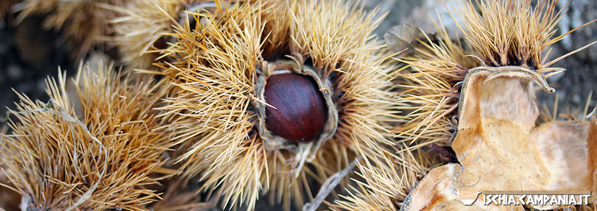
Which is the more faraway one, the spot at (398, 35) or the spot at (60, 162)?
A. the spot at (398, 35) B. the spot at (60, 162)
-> A.
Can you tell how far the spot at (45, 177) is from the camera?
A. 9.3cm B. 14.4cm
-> B.
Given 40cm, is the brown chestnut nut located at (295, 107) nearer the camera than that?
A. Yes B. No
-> A.
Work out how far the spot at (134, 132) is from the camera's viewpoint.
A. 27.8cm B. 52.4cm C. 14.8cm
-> C.
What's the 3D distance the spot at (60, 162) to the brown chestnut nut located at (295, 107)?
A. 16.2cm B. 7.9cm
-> B.
